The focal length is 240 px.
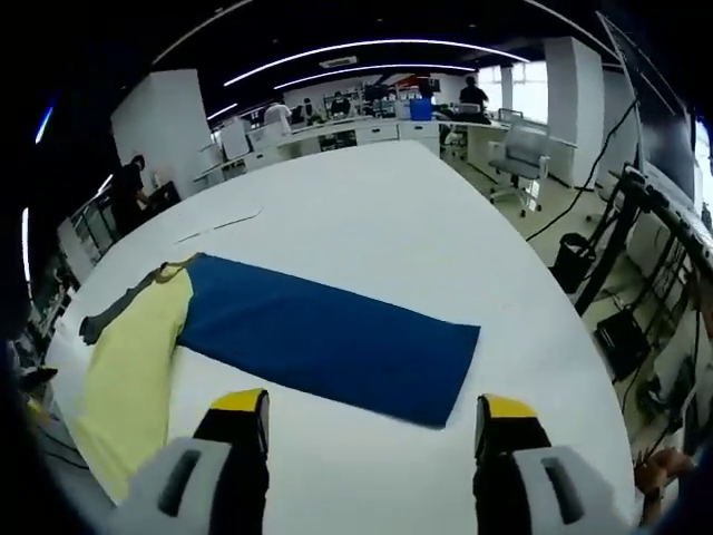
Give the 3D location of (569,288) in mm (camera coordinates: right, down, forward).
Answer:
(1200, 6, 1021)

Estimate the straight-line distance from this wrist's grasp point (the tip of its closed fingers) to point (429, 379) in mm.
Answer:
54

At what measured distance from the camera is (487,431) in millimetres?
69

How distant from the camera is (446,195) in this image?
41.1 cm

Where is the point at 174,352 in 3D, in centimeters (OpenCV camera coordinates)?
(-24.2, 8.2, 21.2)

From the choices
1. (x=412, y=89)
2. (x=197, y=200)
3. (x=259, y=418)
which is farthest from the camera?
(x=412, y=89)

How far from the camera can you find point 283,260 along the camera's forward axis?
0.318 meters

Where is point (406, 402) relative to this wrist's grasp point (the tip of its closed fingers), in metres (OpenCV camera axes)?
(0.017, 0.029, 0.028)

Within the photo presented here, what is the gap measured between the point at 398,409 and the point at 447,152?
462.4cm

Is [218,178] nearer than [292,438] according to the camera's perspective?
No

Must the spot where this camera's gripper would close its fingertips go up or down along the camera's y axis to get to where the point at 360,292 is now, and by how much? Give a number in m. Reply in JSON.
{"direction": "up", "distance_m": 0.049}

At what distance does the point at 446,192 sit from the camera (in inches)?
16.67

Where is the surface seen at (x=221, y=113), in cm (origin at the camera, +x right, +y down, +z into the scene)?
(-356.9, -423.0, 368.8)

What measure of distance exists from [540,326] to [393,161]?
631 mm

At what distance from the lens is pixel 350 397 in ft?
0.543

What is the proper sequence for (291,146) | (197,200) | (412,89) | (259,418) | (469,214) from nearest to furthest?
(259,418) < (469,214) < (197,200) < (291,146) < (412,89)

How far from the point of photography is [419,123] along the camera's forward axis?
5.977 ft

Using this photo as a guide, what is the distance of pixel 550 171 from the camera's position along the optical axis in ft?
8.331

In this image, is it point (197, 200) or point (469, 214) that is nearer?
point (469, 214)

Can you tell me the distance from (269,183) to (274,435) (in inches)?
29.42

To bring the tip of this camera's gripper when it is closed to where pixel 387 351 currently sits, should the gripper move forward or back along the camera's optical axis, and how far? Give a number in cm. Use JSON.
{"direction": "forward", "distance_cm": 6.1}

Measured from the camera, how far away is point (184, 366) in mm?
198

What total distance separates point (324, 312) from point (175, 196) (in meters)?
2.834

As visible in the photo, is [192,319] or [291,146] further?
[291,146]

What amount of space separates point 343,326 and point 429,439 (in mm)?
124

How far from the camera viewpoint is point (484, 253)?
0.888 feet

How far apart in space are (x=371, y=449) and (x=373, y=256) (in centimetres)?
21.8
